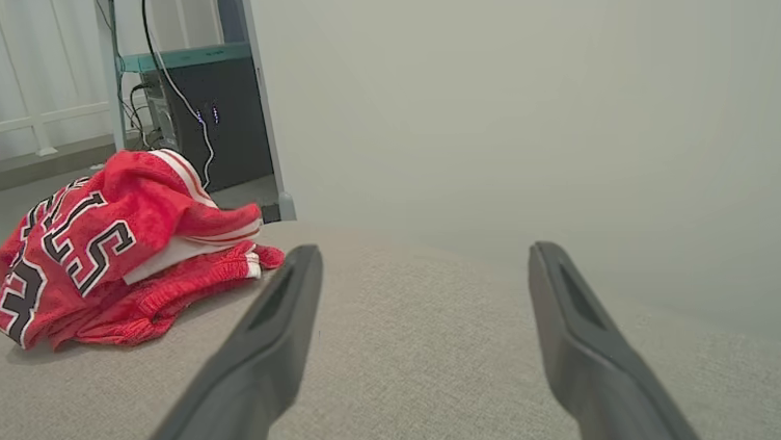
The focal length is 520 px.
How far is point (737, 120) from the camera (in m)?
0.55
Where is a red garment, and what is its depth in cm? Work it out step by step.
Position in the image: (125, 247)
Edges: (76, 181), (164, 332)
Apparent span = sqrt((164 - 76)**2 + (332 - 181)**2) = 175 px
Actual span ~ 13.1 cm
Distance = focal length * actual span / apparent span = 520 * 13.1 / 175 = 38.9 cm
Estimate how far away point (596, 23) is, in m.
0.61
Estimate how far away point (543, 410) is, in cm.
28.9
